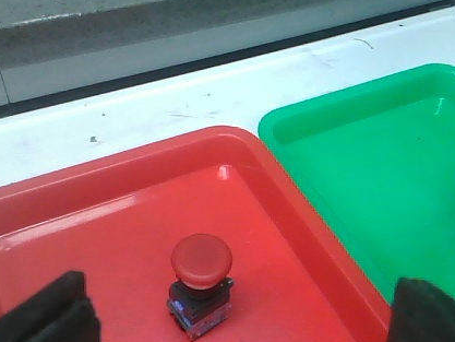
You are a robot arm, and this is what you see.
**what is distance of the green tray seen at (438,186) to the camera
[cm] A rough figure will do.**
50 cm

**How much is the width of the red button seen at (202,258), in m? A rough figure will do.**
0.04 m

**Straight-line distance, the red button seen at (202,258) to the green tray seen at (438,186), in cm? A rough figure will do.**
27 cm

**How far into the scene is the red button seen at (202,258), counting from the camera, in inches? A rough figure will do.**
13 in

